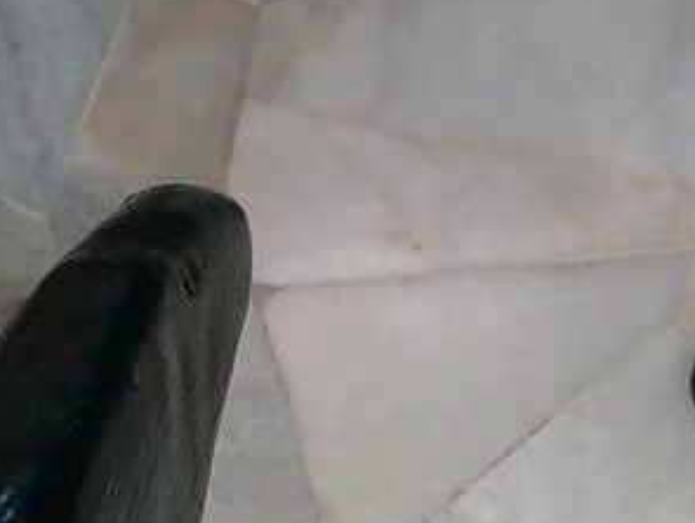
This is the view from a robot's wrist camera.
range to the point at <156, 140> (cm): 78
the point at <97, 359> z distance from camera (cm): 7
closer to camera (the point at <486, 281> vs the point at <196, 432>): point at <196, 432>
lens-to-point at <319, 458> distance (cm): 74
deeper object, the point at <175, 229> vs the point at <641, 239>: point at <641, 239>
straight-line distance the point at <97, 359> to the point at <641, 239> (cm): 63
